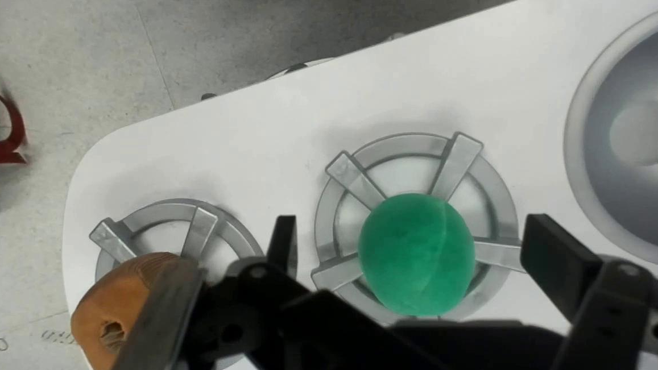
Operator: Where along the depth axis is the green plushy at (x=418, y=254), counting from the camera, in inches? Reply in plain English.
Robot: The distance between the camera and the green plushy at (x=418, y=254) comes out to 8.5 inches.
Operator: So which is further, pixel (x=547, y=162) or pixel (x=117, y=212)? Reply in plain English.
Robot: Between pixel (x=117, y=212) and pixel (x=547, y=162), the one that lies farther from the camera is pixel (x=117, y=212).
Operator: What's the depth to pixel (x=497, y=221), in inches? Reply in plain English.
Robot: From the viewpoint of this photo, pixel (x=497, y=221) is 10.8 inches away.
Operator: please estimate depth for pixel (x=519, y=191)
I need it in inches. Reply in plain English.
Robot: From the viewpoint of this photo, pixel (x=519, y=191) is 11.0 inches away.
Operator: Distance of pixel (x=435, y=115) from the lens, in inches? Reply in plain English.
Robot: The range from the camera to pixel (x=435, y=115) is 11.1 inches.
